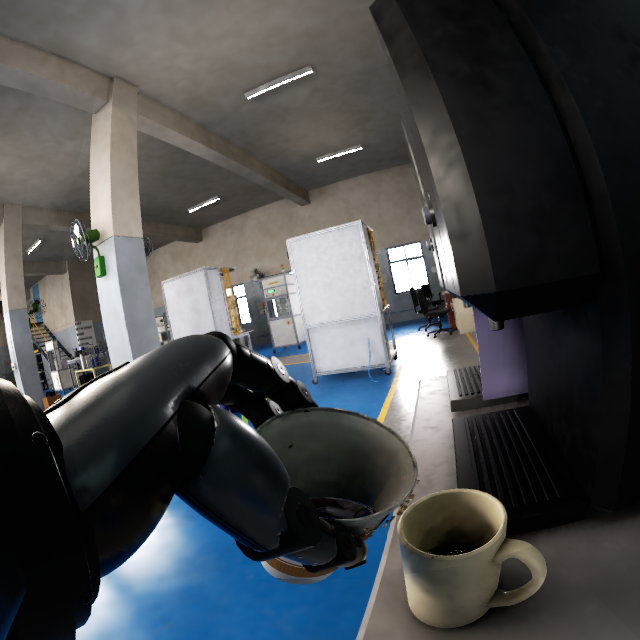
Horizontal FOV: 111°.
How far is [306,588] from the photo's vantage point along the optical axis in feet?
3.120

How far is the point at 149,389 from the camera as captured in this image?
2.85 inches

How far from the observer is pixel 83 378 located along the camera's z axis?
5389mm

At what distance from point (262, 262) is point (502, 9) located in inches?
440.45

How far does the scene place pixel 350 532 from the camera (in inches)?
5.18

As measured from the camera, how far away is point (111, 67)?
284.1cm

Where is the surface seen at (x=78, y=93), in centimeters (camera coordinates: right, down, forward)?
(-301.1, -282.4, 264.0)

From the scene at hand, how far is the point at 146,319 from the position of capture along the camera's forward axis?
350.3cm

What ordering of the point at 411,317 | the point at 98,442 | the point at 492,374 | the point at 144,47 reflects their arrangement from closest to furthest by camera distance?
the point at 98,442
the point at 492,374
the point at 144,47
the point at 411,317

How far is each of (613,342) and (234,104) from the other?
240.09 inches

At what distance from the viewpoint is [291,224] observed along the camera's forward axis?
34.544 ft

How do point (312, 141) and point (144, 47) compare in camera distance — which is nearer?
point (144, 47)

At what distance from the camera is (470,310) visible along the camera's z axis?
5458 millimetres

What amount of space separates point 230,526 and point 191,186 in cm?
901.4

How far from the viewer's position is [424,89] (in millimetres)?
217

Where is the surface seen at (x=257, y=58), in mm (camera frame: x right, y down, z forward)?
(-899, -3763, 3657)

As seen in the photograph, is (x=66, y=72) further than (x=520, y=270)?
Yes

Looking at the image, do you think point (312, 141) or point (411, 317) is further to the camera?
point (411, 317)

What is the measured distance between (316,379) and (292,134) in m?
5.183

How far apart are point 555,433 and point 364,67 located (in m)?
5.820

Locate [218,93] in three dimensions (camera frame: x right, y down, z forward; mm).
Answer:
(-1634, -3646, 4280)

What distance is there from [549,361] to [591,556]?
0.247 m

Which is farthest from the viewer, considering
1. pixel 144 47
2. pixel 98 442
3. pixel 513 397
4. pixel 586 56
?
pixel 144 47
